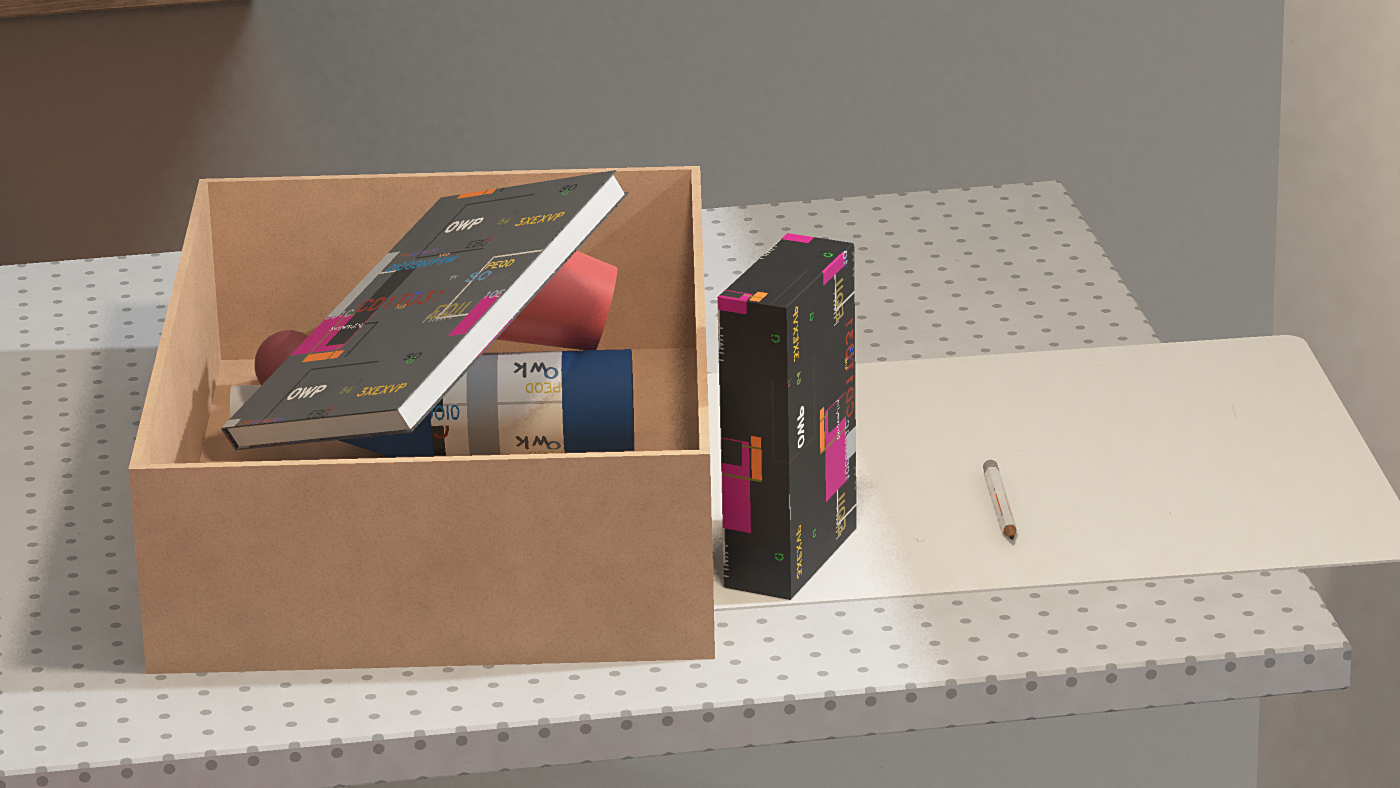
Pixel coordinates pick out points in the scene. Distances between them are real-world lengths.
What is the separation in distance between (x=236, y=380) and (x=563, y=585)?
0.420m

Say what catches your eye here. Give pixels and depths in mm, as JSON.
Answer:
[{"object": "book", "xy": [425, 313], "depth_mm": 2377}, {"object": "pencil", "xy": [1000, 498], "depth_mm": 2436}]

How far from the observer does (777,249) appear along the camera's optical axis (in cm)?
234.4

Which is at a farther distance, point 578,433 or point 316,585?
point 578,433

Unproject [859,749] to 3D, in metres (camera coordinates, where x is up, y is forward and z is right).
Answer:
(-0.279, 3.412, 0.125)

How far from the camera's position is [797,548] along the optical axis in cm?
234.3

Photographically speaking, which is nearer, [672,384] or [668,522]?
[668,522]

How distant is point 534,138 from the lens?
4.620 metres

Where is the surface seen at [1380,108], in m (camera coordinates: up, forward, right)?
(0.176, 2.680, 0.420)

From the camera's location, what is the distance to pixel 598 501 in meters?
2.252

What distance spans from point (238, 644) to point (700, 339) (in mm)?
305

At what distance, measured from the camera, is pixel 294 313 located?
263.6cm

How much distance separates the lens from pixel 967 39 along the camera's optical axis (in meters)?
4.865

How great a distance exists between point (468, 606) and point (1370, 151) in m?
0.739

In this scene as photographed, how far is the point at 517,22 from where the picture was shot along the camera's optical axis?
495.0 centimetres

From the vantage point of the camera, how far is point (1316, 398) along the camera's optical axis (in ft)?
8.418

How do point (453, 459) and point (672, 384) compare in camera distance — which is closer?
point (453, 459)

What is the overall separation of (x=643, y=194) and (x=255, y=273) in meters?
0.240
